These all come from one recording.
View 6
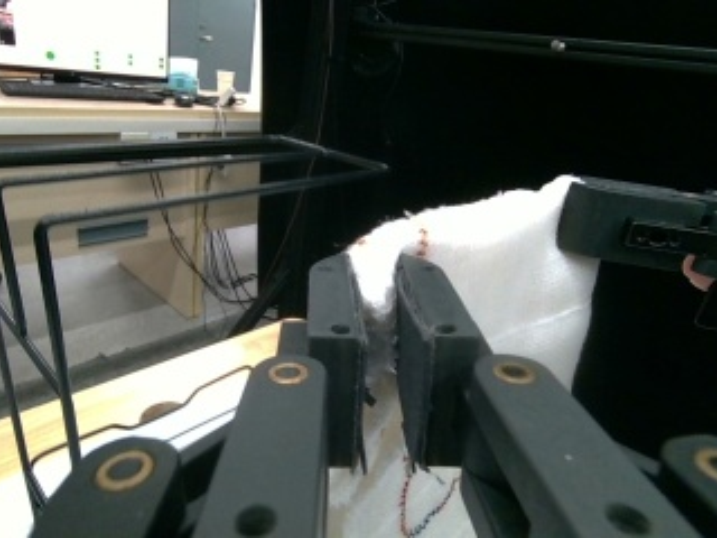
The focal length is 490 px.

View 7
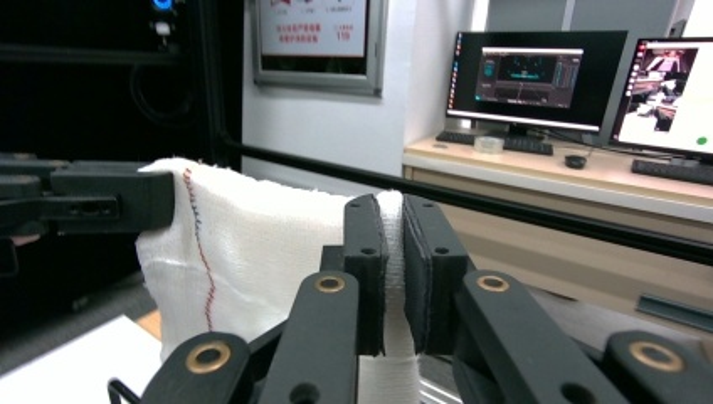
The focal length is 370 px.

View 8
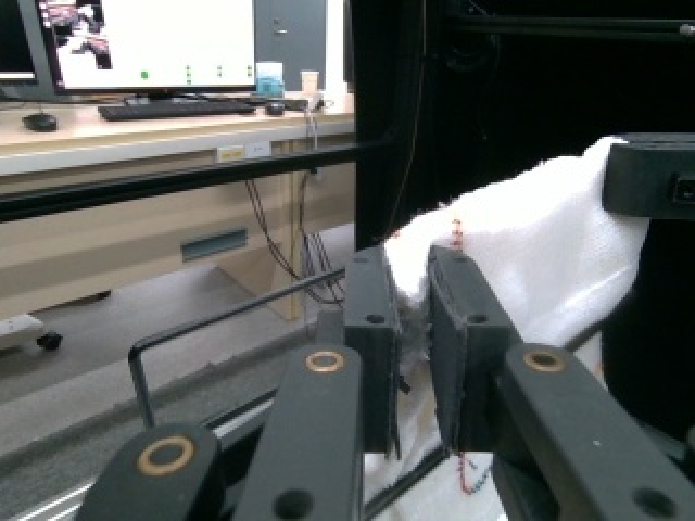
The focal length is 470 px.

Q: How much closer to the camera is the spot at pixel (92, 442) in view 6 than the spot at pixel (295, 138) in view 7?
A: 3.8 ft
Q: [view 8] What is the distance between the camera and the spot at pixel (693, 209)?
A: Approx. 0.5 ft
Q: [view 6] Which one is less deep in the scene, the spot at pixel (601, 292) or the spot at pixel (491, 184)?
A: The spot at pixel (601, 292)
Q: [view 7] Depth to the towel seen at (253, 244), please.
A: Approx. 0.4 ft
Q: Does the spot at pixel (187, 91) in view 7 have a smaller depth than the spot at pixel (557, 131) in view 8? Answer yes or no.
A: No
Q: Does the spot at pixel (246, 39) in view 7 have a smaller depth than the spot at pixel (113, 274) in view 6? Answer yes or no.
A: Yes
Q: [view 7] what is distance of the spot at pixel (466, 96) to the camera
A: Approx. 5.2 ft
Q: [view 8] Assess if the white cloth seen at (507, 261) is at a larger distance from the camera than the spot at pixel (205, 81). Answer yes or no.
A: No
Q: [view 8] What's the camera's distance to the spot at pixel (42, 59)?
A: Approx. 4.3 ft
